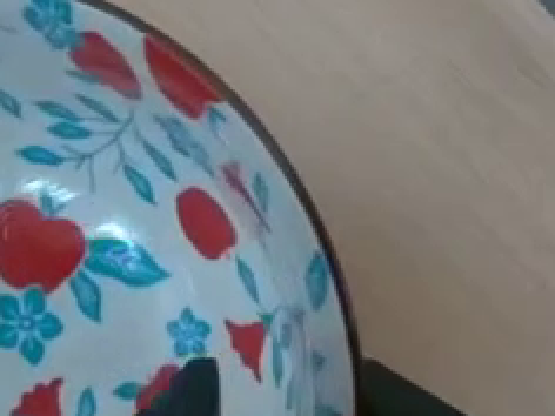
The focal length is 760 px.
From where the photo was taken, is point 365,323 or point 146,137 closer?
point 146,137

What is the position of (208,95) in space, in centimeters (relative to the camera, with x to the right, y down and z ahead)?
(-0.9, -1.4, 10.0)

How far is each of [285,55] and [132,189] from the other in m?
0.044

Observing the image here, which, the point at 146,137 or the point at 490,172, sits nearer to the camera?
the point at 146,137

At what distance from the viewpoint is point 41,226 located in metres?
0.141

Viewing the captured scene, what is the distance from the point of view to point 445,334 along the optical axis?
15.3 cm

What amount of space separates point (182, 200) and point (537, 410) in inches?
3.17

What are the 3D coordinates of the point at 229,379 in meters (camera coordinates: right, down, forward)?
(-0.009, 0.031, 0.134)

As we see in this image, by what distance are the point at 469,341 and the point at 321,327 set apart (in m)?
0.063

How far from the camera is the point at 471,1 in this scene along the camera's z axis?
6.05 inches

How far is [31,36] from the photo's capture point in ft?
0.365

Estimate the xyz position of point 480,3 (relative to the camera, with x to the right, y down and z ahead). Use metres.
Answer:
(0.039, -0.039, 0.153)

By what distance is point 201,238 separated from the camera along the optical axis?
134mm

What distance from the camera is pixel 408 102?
155 millimetres

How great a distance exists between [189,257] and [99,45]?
4.4 cm

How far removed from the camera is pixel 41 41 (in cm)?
11.2

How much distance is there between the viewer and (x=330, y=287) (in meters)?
0.097

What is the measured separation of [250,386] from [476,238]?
0.179 feet

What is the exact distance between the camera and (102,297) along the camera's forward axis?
0.142 m

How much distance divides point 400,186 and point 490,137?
0.063 feet

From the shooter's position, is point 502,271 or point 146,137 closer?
point 146,137
